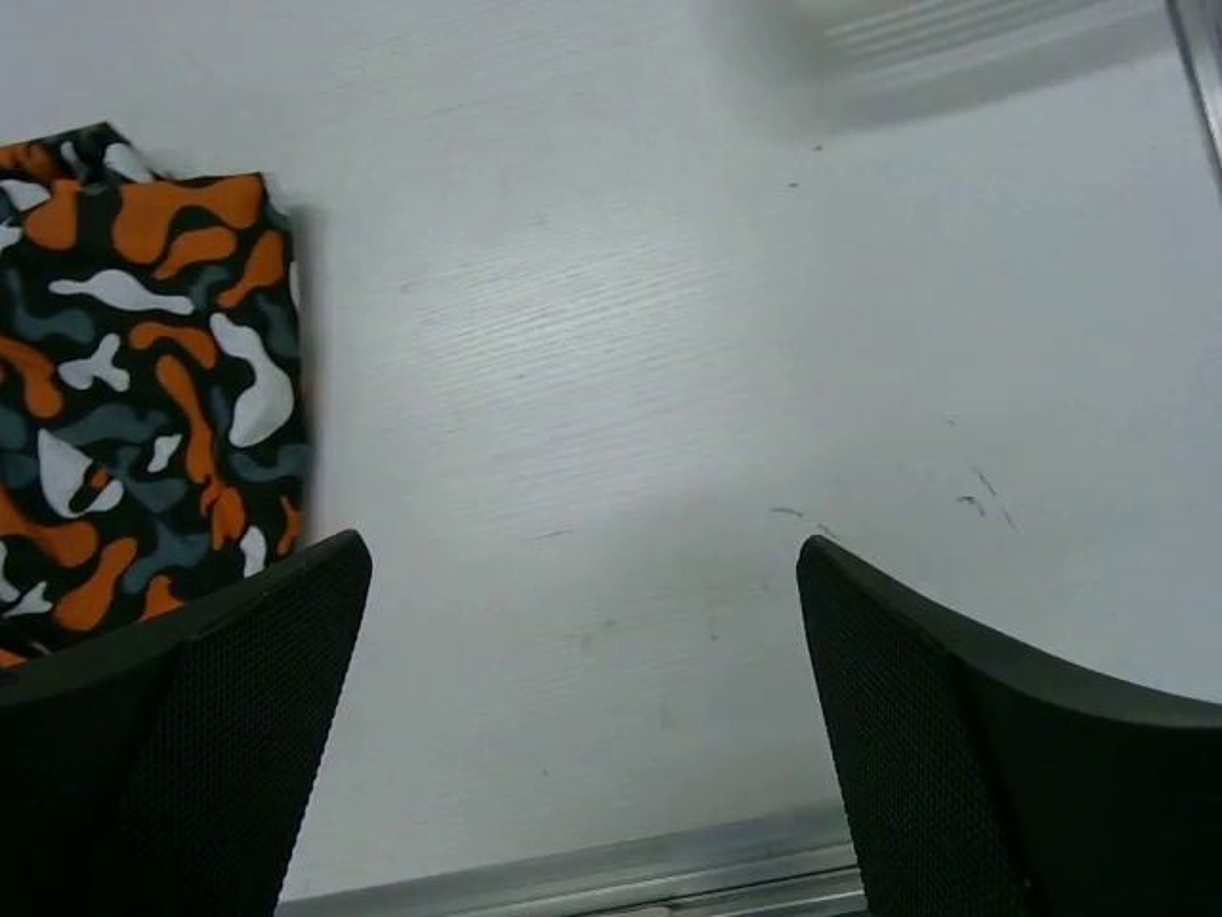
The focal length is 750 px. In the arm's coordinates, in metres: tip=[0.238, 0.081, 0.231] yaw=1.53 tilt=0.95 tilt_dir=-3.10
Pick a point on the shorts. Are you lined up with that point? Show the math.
Shorts: pixel (134, 365)
Where the gripper would land if it went straight down: (652, 528)
Error right in the picture ≈ -0.249 m
Error up in the picture ≈ 0.077 m
Picture right, in the arm's axes = (cos(yaw), sin(yaw)) = (cos(1.53), sin(1.53)) = (0.041, 0.999)
Picture up, in the arm's axes = (-sin(yaw), cos(yaw)) = (-0.999, 0.041)
Move = error right × picture right + error up × picture up = -0.249 × (0.041, 0.999) + 0.077 × (-0.999, 0.041) = (-0.087, -0.246) m
Target = tip + move = (0.238, 0.081) + (-0.087, -0.246) = (0.151, -0.165) m
Distance to move = √((-0.087)² + (-0.246)²) = 0.261 m
Lined up (within 0.02 m)? 0.261 ≥ 0.02, so no
